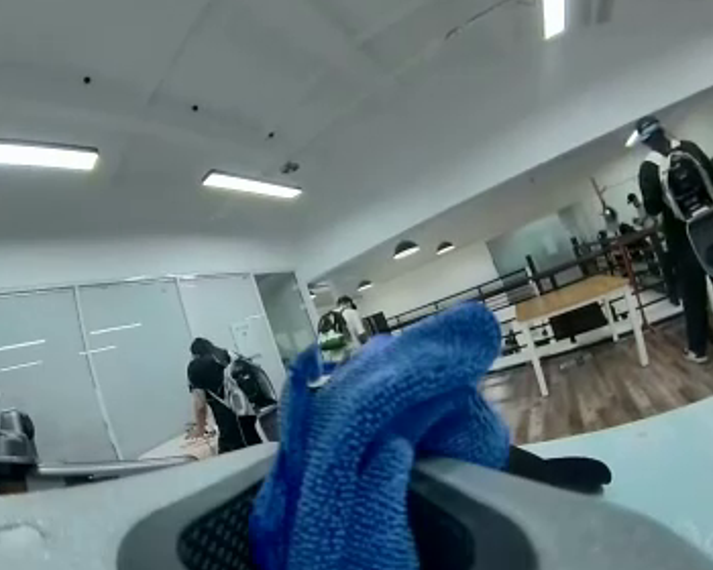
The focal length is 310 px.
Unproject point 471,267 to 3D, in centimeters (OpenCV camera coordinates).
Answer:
(276.2, -41.6, 715.8)

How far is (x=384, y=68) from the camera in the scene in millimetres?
3043

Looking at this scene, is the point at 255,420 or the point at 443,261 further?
the point at 443,261

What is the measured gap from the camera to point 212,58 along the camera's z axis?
2.175 m

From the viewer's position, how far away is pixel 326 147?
13.436 ft

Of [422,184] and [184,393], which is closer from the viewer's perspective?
[184,393]

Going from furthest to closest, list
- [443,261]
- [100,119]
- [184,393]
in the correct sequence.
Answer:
1. [443,261]
2. [184,393]
3. [100,119]

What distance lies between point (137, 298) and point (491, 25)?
4.798m

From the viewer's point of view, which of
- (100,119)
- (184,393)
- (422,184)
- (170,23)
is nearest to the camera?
(170,23)

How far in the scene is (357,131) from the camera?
157.13 inches

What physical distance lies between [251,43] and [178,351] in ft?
10.105

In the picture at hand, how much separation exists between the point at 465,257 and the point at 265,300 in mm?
4965

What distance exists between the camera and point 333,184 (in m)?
4.658

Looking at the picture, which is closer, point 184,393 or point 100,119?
point 100,119

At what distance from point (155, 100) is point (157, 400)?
286.5 centimetres

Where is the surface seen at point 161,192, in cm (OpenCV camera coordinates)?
(-240.4, -117.0, 330.4)

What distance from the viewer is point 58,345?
1942 mm

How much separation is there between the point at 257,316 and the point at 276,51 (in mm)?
3064

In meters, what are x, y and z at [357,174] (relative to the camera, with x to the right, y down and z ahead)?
(0.027, -1.666, 4.447)

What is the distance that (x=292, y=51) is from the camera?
8.093ft

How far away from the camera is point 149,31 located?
1665 mm

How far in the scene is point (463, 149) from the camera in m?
3.625

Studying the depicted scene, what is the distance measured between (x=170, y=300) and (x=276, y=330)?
1658 mm
